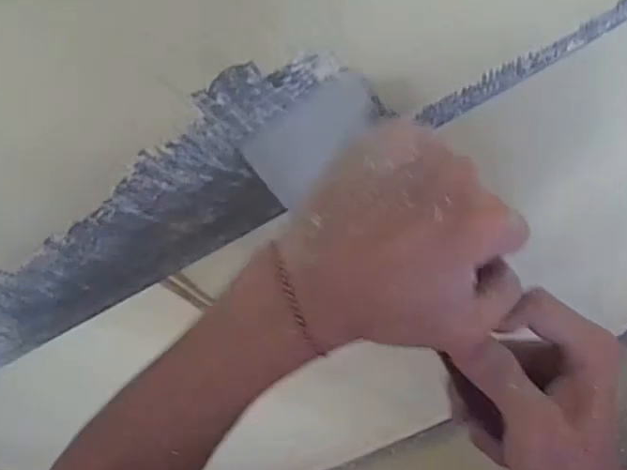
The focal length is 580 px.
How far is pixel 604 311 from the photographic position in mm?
1116

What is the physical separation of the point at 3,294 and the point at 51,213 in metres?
0.088

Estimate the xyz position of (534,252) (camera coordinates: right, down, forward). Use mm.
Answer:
(301, 30, 756)

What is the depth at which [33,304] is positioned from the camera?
34.0 cm

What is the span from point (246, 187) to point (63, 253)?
11.2 cm

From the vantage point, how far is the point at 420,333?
0.761ft

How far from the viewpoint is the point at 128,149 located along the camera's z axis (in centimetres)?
25.5

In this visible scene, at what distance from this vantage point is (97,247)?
0.306m

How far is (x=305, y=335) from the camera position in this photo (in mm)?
235

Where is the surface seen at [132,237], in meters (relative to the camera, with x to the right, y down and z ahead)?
(-0.098, 0.003, 0.305)

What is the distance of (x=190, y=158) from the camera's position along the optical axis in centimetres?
26.7

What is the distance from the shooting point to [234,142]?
10.41 inches

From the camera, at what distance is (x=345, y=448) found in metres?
1.401

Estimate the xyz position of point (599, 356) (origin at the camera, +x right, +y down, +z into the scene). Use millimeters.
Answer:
(129, 60, 241)

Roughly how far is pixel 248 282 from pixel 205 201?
0.239 feet
